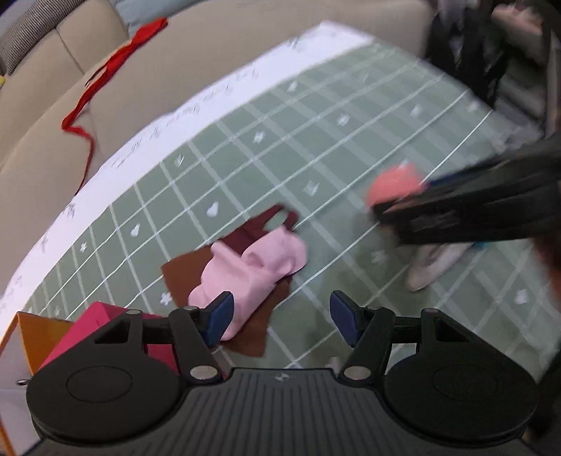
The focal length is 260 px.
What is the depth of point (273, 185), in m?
0.276
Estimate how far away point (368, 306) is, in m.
0.216
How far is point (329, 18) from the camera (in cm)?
43.9
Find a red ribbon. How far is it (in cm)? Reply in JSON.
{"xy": [149, 31], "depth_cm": 48.3}
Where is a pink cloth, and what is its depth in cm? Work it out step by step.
Location: (250, 276)
Endpoints: (214, 242), (267, 295)
Span in pixels = √((267 − 214)² + (295 − 242)²) = 75 px
True span ≈ 6.5 cm
Depth = focal length × true span ÷ span in pixels = 260 × 6.5 ÷ 75 = 22.5 cm
